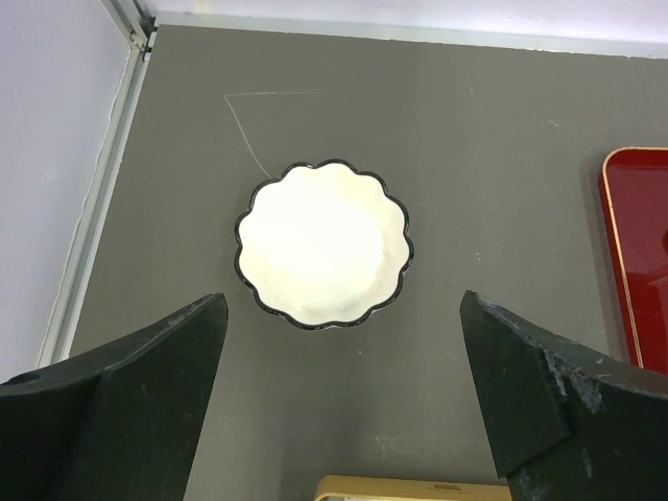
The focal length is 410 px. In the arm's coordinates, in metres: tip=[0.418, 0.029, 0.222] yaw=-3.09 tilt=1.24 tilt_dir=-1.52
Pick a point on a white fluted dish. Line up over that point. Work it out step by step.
White fluted dish: pixel (321, 242)
Spot straight below the gripper: (341, 362)
Offset right in the picture ≈ -0.018 m
Offset up in the picture ≈ 0.098 m
Picture right, in the arm's axes = (cos(yaw), sin(yaw)) = (cos(-3.09), sin(-3.09)) = (-0.999, -0.052)
Picture up, in the arm's axes = (-sin(yaw), cos(yaw)) = (0.052, -0.999)
Move = offset right · picture right + offset up · picture up = -0.018 · (-0.999, -0.052) + 0.098 · (0.052, -0.999) = (0.023, -0.097) m
Goal = tip + move = (0.418, 0.029) + (0.023, -0.097) = (0.441, -0.068) m
Length of the move = √(0.023² + (-0.097)²) = 0.100 m
Lined up before the move (within 0.02 m)? 0.100 ≥ 0.02, so no
